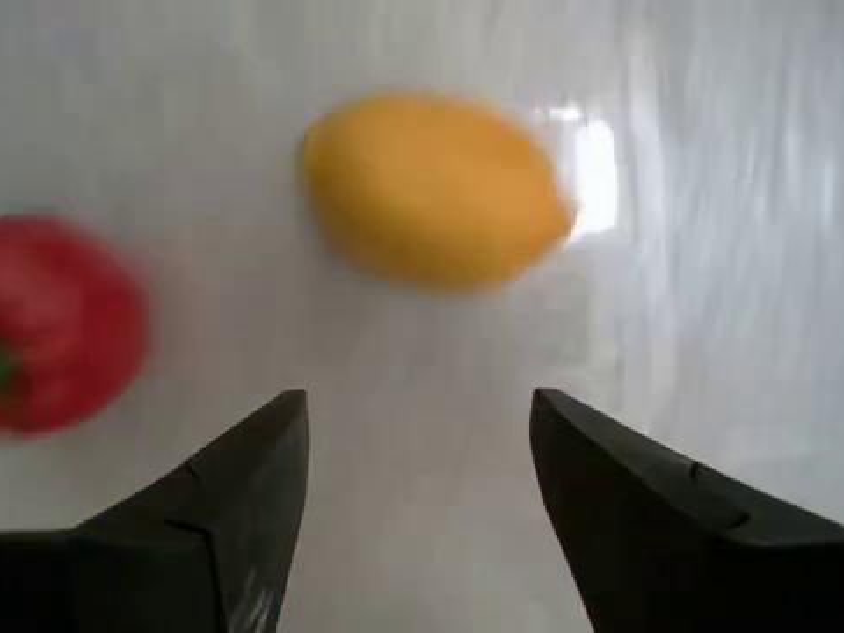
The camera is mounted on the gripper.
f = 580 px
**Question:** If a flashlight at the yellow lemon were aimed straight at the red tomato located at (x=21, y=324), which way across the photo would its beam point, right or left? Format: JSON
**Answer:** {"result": "left"}

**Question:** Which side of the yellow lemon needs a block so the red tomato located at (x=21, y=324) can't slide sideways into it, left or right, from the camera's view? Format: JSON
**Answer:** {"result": "left"}

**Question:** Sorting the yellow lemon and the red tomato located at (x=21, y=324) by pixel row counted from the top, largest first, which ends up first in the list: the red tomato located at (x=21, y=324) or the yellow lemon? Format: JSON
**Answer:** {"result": "the red tomato"}

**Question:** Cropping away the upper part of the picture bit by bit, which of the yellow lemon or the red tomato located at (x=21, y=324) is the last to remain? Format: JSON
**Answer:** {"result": "the red tomato"}

